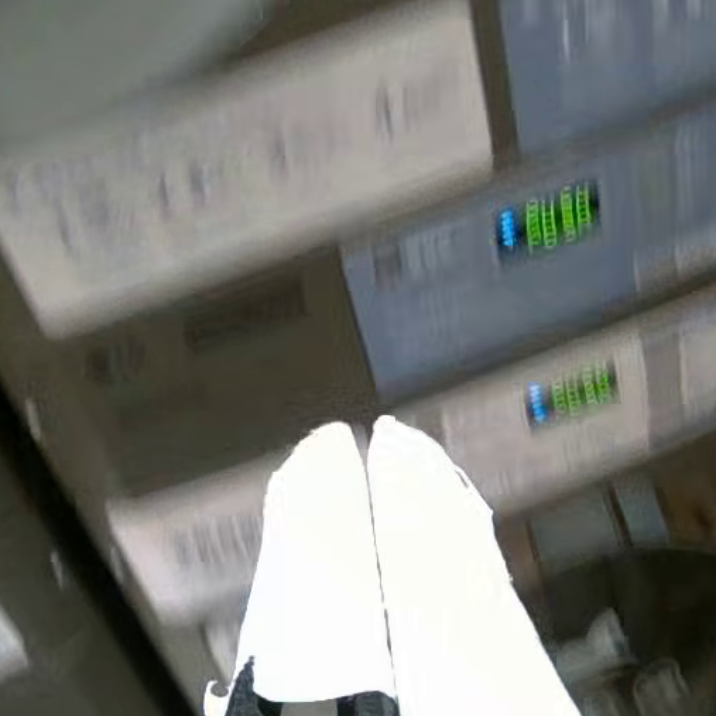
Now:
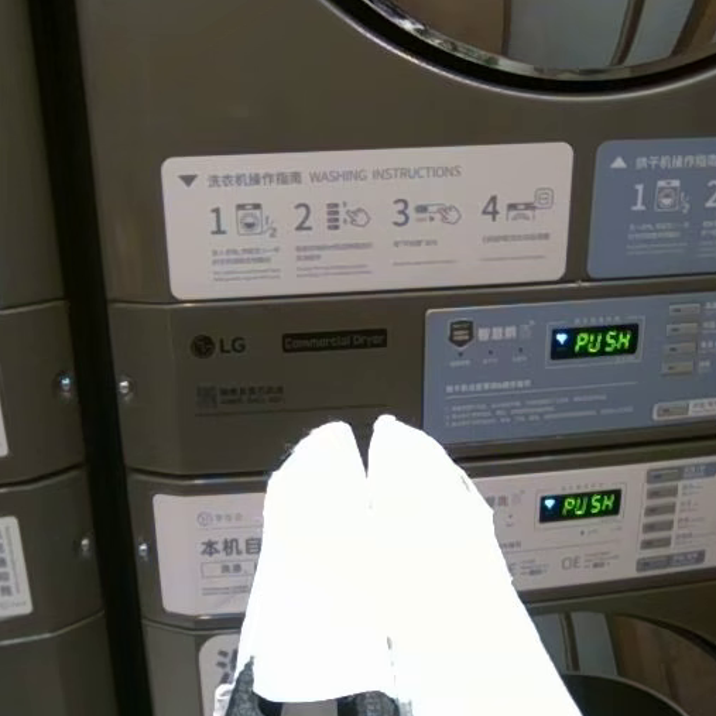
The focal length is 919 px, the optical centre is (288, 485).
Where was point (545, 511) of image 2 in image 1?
[534, 416]
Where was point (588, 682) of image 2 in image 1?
[620, 550]
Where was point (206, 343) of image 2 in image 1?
[101, 357]
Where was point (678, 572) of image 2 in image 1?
[697, 423]
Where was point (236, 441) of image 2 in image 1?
[170, 446]
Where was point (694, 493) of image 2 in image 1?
[698, 345]
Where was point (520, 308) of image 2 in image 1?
[450, 212]
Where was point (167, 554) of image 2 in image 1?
[141, 564]
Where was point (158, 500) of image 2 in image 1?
[113, 518]
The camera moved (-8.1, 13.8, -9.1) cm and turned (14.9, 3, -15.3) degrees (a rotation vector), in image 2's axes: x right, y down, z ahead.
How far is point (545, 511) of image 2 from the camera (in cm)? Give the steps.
In image 1: (534, 416)
Lens distortion: small
With the camera's turn undone = (534, 416) rotated by (-14.9, -3, 15.3) degrees = (466, 716)
Parallax in y = 716 - 511 = 205 px
Pixels from centre = 716 - 485 = 231 px
Depth = (focal length · move down - pixels from centre · move ahead) / parallax = (919 · 13.8 - 231 · (-9.1)) / 205 = (12682.2 - (-2102.1)) / 205 = 14784.3 / 205 = 72.1 cm
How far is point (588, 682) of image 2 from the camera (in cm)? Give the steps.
In image 1: (620, 550)
Lens distortion: small
With the camera's turn undone = (620, 550) rotated by (-14.9, -3, 15.3) degrees = (524, 880)
Parallax in y = 880 - 682 = 198 px
Pixels from centre = 880 - 485 = 395 px
Depth = (focal length · move down - pixels from centre · move ahead) / parallax = (919 · 13.8 - 395 · (-9.1)) / 198 = (12682.2 - (-3594.5)) / 198 = 16276.7 / 198 = 82.2 cm
